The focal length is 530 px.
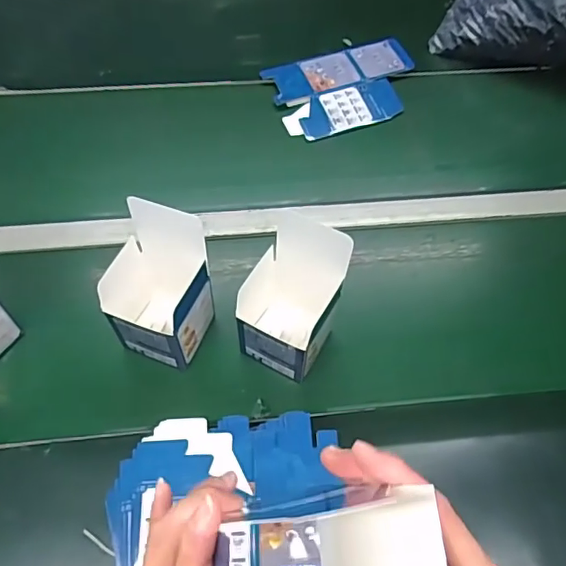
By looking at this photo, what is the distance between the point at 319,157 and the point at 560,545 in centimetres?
54.1

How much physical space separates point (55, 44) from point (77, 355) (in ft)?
1.59

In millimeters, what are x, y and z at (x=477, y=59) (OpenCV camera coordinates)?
(306, -353, 830)

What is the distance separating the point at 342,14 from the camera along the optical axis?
0.92m

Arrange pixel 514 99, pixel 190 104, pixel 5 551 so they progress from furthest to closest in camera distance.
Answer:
pixel 514 99, pixel 190 104, pixel 5 551

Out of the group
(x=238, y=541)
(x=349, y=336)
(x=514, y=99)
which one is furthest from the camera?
(x=514, y=99)

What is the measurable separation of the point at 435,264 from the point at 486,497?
28.5 cm

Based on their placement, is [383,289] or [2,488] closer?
[2,488]

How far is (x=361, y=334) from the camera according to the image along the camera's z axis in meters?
0.66

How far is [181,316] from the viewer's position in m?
0.53

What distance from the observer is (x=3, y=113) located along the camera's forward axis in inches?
30.35

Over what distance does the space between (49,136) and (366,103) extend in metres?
0.48

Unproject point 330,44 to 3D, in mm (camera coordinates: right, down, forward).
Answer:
(84, -421, 931)

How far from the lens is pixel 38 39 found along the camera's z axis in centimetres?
80.8

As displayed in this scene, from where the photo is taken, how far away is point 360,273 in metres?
0.67

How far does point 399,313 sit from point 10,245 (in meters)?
0.50

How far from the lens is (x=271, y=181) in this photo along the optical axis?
75.7 centimetres

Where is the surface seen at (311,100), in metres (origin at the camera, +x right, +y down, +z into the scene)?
(0.043, -0.275, 0.792)

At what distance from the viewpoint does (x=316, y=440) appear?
49.9 cm

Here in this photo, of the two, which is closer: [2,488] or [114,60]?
[2,488]

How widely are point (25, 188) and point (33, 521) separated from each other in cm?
48.5

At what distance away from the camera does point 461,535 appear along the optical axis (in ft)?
0.75
